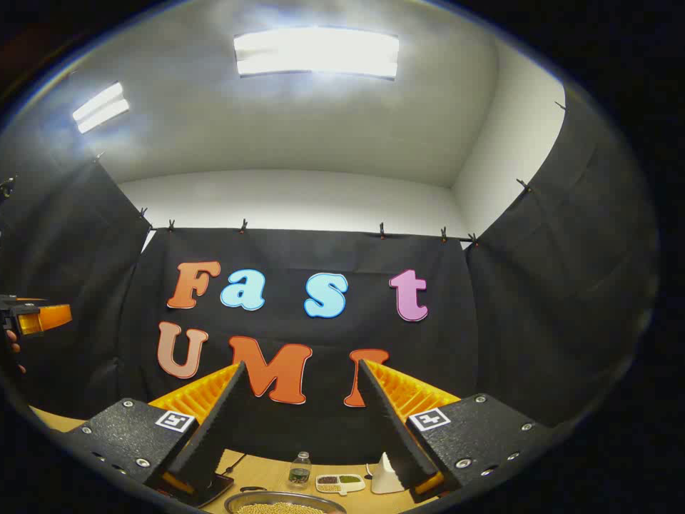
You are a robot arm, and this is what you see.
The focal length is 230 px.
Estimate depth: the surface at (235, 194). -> 219.3 cm
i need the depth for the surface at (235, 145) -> 211.0 cm
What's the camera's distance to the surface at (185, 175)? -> 231.3 cm
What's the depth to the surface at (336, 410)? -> 69.0 cm
